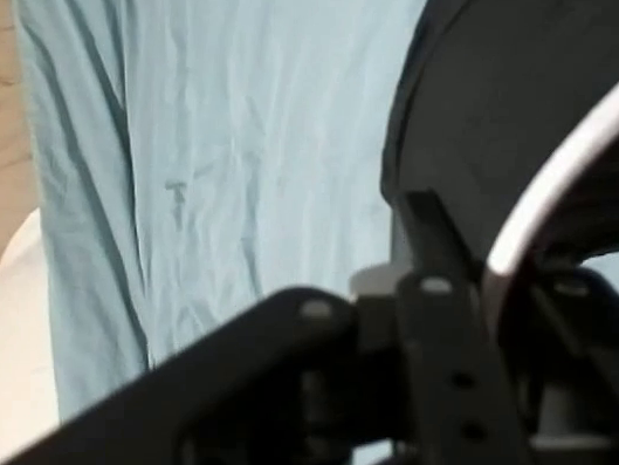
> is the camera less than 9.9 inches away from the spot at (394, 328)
Yes
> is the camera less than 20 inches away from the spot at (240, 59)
No
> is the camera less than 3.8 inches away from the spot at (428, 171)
No
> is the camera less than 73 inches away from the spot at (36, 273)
Yes
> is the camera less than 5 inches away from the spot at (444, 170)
No
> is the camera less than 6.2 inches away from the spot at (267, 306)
Yes
